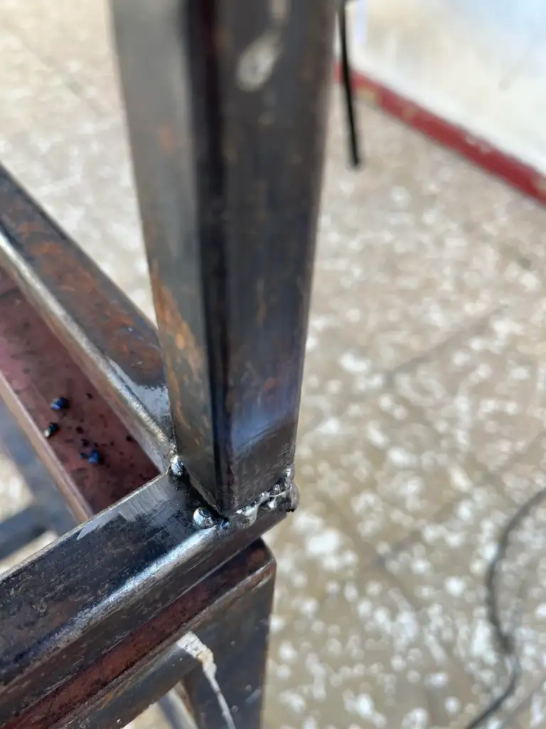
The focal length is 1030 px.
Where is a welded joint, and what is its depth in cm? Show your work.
Position in the image: (252, 510)
Edge pixels: (195, 525), (297, 490)
Span in pixels = √((297 − 195)² + (525 − 490)²) = 108 px
Actual span ≈ 2.8 cm
Depth = focal length × actual span / span in pixels = 1030 × 2.8 / 108 = 26.7 cm
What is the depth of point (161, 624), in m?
0.273
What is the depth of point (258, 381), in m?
0.231
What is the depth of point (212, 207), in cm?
19.2
